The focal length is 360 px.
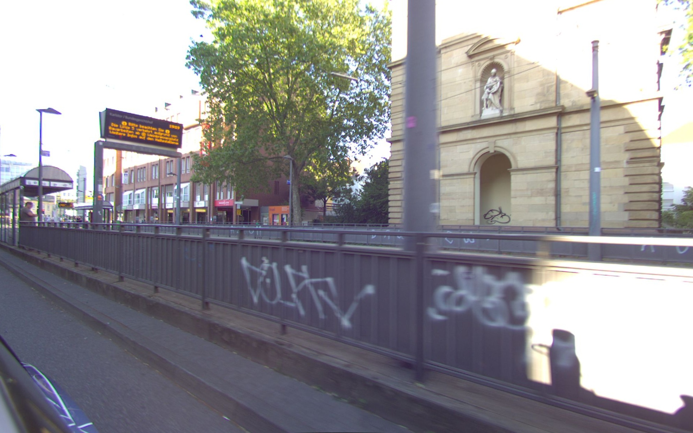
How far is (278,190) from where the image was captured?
4450cm

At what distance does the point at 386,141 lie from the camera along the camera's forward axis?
72.8ft

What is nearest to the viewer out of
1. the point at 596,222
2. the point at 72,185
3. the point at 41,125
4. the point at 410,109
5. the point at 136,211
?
the point at 410,109

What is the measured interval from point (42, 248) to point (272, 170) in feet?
84.4

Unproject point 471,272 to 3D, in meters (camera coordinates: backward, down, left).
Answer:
(-9.91, 1.52, -3.59)

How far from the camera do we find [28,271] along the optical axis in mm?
9371

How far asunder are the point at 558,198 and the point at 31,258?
19729mm

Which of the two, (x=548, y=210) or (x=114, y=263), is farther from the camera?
(x=548, y=210)

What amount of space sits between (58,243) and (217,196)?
115 feet

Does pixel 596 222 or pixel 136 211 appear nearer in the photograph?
pixel 596 222

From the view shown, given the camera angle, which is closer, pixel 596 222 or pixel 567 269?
pixel 567 269

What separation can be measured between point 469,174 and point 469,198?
3.91 feet

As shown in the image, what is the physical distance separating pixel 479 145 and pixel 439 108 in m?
17.3

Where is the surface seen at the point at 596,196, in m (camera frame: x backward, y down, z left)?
(-15.35, -0.78, -10.90)

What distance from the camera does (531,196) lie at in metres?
16.7

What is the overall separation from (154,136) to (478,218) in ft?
52.2

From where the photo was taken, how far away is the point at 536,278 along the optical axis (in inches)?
349

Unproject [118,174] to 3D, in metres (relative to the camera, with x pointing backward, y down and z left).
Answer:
(-66.13, -7.26, 40.82)

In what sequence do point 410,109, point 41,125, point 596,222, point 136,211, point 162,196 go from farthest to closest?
point 136,211, point 162,196, point 596,222, point 41,125, point 410,109

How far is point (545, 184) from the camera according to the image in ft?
53.7

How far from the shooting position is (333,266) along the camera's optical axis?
11129mm

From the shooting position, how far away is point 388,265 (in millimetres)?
11425

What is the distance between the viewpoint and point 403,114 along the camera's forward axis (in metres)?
2.65
